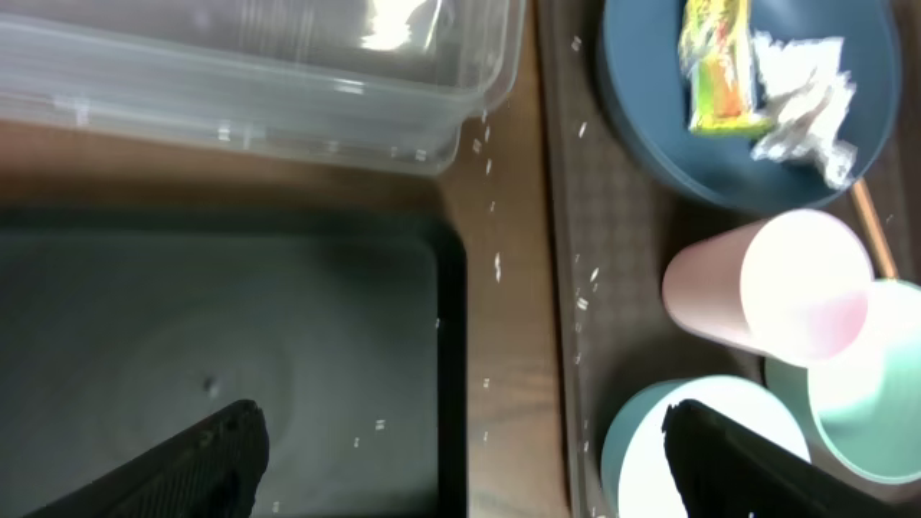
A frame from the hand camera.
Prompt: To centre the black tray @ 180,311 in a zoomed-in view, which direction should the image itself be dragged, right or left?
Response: right

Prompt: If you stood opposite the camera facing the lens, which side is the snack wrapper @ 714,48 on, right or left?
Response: left

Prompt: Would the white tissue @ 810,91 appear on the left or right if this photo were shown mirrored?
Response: left

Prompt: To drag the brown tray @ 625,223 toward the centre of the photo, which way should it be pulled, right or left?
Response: left

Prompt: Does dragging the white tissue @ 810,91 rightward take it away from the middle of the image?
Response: yes

